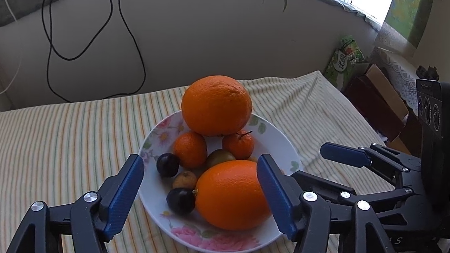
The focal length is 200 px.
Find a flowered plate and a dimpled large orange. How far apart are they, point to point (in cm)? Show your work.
Flowered plate: pixel (190, 230), depth: about 14.6 cm
Dimpled large orange: pixel (215, 105), depth: about 17.8 cm
Offset across the image: about 11.0 cm
Depth offset = 17.8 - 14.6 = 3.2 cm
Straight-line distance = sqrt(offset across the image^2 + depth offset^2) = sqrt(11.0^2 + 3.2^2) = 11.5 cm
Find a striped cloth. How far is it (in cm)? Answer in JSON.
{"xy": [51, 153], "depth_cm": 19.5}
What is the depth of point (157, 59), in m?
0.480
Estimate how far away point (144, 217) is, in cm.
16.9
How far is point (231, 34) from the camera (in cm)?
49.8
